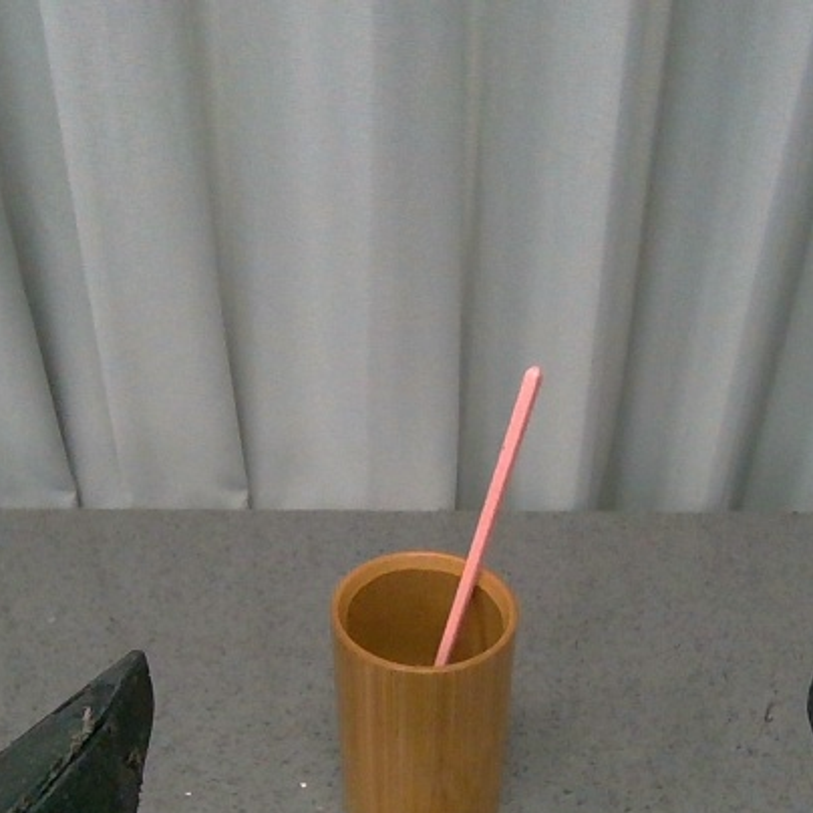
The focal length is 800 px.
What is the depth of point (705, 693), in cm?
48.5
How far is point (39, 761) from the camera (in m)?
0.077
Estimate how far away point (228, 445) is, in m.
0.640
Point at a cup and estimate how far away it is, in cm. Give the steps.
Position in the image: (423, 725)
Endpoints: (339, 708), (508, 708)
Span in pixels = 508 - 339 = 169 px
True span ≈ 7.5 cm
Distance = focal length × true span / span in pixels = 800 × 7.5 / 169 = 35.5 cm
